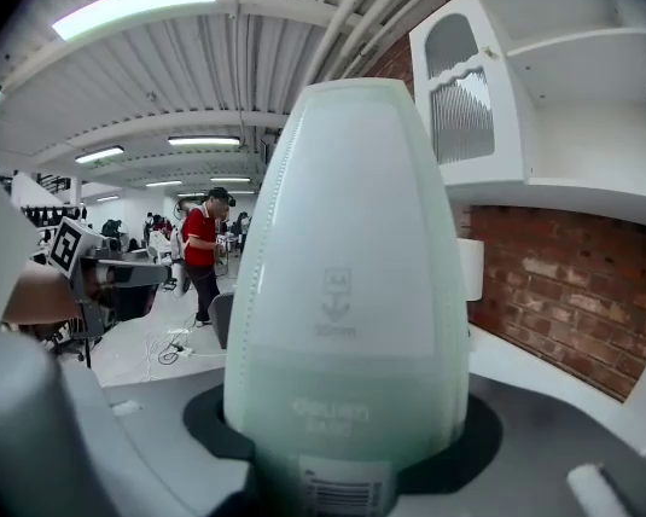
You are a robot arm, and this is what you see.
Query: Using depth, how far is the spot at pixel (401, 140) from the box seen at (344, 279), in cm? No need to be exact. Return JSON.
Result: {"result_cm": 8}
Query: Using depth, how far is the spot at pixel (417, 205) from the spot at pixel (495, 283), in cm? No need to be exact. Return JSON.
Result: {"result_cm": 71}
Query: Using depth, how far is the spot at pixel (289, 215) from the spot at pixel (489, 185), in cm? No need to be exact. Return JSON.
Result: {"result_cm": 44}
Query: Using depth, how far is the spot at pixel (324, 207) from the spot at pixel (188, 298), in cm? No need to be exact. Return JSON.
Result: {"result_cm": 340}
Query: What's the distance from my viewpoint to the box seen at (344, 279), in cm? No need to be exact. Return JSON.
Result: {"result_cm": 6}
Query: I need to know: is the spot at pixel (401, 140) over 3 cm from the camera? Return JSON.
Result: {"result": true}
